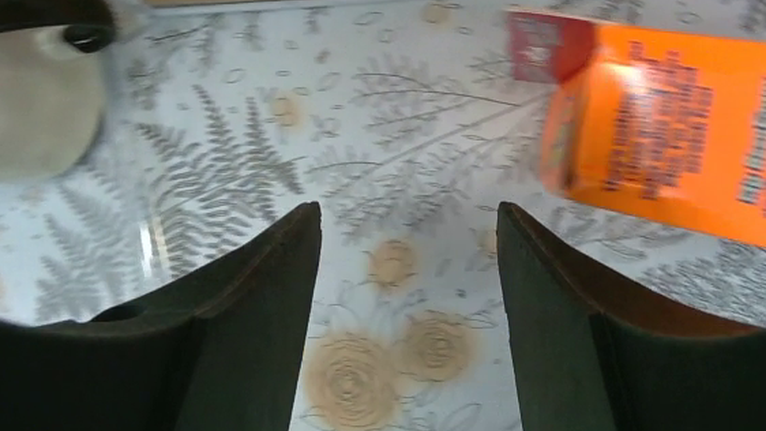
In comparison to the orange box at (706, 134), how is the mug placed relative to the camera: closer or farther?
farther
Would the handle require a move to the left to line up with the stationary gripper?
nope
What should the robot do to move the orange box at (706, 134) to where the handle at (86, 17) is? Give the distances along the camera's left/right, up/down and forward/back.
18.1 centimetres left, then 4.6 centimetres up, then 9.5 centimetres forward
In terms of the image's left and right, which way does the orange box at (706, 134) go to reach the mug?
left
